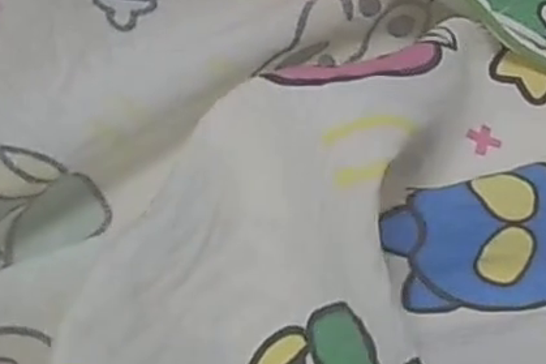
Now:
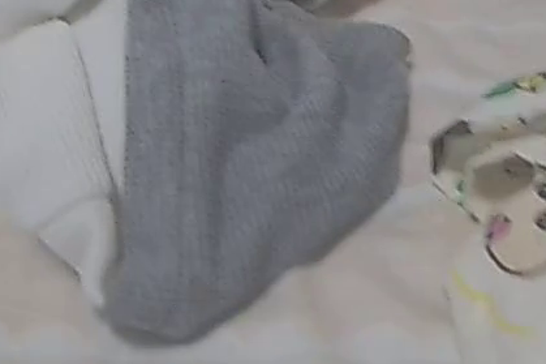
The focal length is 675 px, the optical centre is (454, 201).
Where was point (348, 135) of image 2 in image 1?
out of view
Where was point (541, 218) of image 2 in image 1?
out of view
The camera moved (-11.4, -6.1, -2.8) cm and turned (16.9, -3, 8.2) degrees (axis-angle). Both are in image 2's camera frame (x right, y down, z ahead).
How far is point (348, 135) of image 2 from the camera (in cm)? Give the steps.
In image 1: out of view, so can't triangulate
Depth ≈ 26.3 cm
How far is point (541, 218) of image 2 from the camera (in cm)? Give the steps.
In image 1: out of view, so can't triangulate
Depth ≈ 21.0 cm
